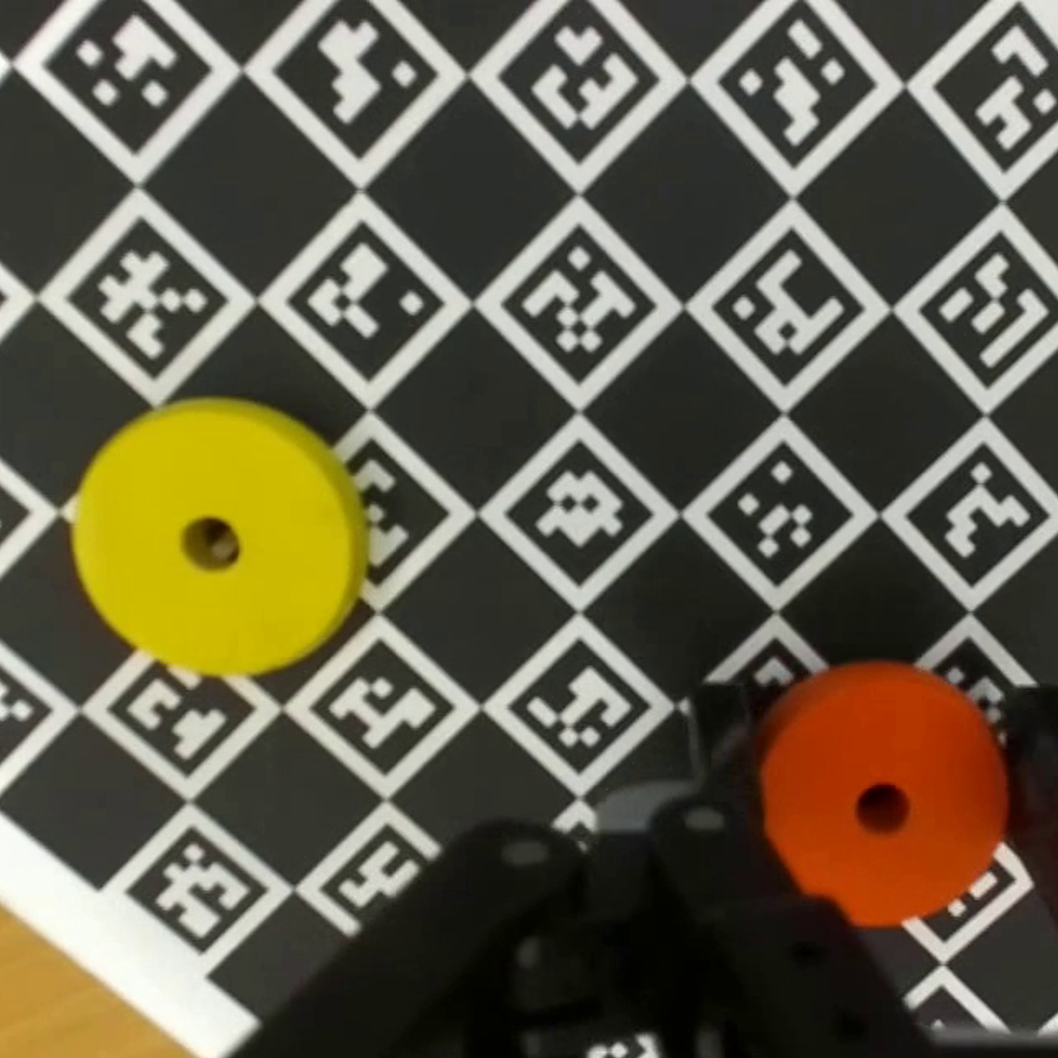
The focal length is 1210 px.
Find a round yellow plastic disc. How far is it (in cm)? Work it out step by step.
Position in the image: (217, 503)
Edges: (73, 537), (365, 537)
Size in pixels = 365 − 73 = 292 px
Actual size ≈ 3.7 cm
Distance from the camera = focal length × actual size / size in pixels = 1210 × 3.7 / 292 = 15.3 cm
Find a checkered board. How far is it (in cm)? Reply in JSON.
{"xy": [823, 334], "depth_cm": 16.3}
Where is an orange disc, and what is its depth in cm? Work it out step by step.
Position in the image: (881, 758)
Edges: (873, 662), (897, 922)
Size in pixels = √((897 − 873)² + (922 − 662)²) = 261 px
Actual size ≈ 3.7 cm
Distance from the camera = focal length × actual size / size in pixels = 1210 × 3.7 / 261 = 17.2 cm
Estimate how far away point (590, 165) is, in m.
0.16
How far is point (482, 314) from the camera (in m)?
0.16
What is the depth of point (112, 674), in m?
0.17
